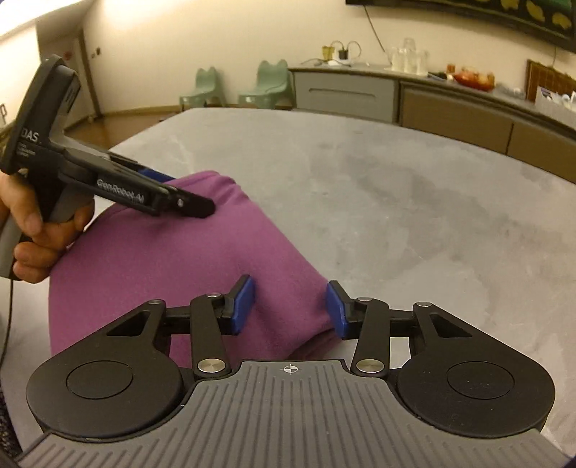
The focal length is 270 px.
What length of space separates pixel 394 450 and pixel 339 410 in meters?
0.016

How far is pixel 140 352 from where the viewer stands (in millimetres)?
60

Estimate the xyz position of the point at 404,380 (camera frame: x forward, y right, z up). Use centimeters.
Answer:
(5.5, 2.7, -3.4)

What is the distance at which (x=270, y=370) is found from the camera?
61 mm

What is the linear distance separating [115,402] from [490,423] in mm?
84

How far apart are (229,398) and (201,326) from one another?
0.032 metres

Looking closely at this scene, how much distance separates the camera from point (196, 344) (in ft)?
0.229

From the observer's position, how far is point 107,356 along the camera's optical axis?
5.6cm

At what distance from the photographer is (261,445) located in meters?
0.040

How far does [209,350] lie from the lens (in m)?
0.068

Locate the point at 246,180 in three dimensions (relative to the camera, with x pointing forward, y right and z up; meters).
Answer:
(0.429, -0.077, 0.098)

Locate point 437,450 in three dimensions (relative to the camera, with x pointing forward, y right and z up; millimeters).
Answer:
(35, 28, -41)

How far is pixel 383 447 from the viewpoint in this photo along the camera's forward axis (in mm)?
39

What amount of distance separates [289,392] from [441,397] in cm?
3.6

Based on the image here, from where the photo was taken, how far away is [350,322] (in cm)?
9.7

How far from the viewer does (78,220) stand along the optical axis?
17.6 cm
